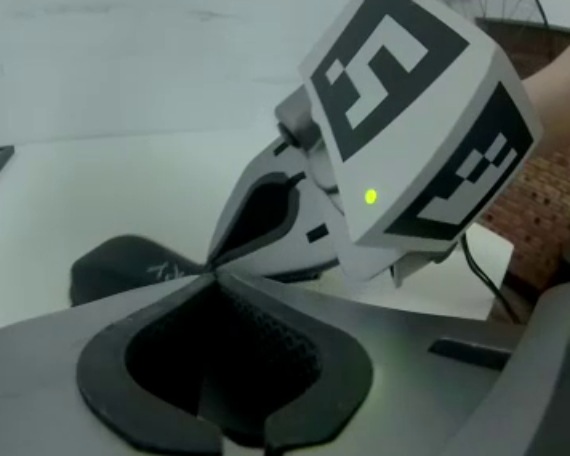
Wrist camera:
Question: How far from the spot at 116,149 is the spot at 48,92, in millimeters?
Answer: approx. 194 millimeters

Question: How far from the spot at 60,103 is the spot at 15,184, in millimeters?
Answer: approx. 221 millimeters

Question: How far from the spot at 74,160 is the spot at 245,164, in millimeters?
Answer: approx. 296 millimeters

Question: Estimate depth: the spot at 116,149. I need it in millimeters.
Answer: approx. 349 millimeters

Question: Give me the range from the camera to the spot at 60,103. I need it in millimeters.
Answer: approx. 288 millimeters

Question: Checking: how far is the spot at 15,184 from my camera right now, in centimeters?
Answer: approx. 19.6 centimeters

